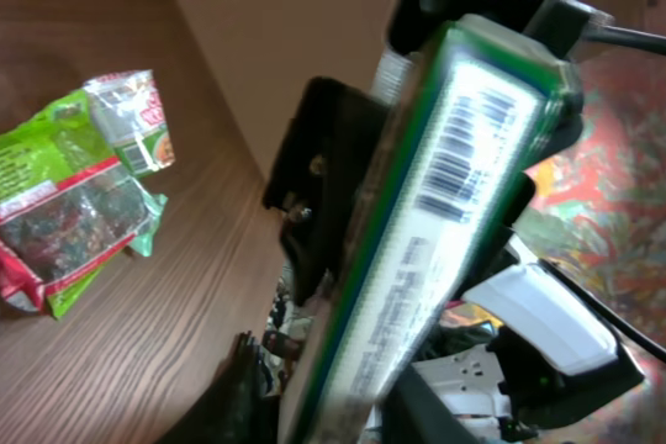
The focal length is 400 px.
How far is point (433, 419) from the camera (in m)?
0.061
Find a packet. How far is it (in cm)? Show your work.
Position in the image: (70, 207)
Edge pixels: (17, 128), (104, 261)
Size in pixels = √((104 - 17)² + (261 - 128)²) = 159 px
Physical size ≈ 13.2 cm
Distance = focal length × physical size / size in pixels = 400 × 13.2 / 159 = 33.2 cm
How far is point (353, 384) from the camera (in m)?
0.070
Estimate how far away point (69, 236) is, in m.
0.350
